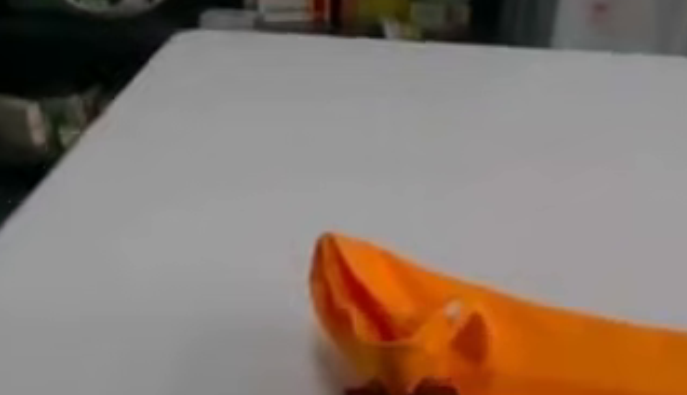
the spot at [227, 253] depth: 13.6 in
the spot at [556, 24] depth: 58.9 in
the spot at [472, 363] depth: 10.7 in
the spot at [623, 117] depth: 19.3 in
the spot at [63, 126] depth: 75.4 in
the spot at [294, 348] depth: 11.3 in
